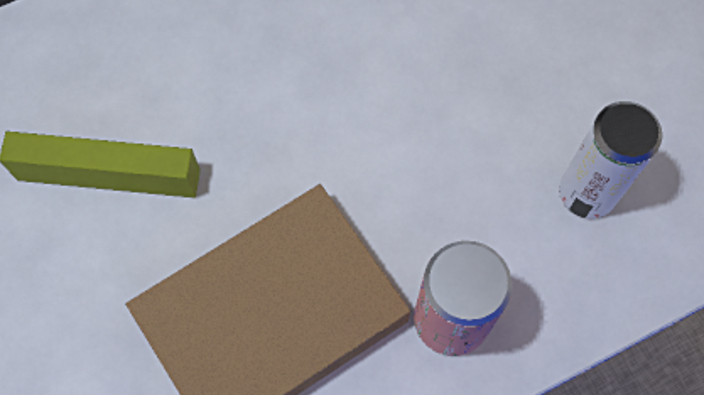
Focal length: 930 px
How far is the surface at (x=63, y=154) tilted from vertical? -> 90 deg
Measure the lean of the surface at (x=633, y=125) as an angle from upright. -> 90 deg
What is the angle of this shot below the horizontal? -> 69 deg
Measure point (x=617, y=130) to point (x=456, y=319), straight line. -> 19.3 centimetres
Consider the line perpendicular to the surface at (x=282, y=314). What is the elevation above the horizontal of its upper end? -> 90 deg
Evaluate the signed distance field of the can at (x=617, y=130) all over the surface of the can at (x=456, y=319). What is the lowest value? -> 11.3 centimetres
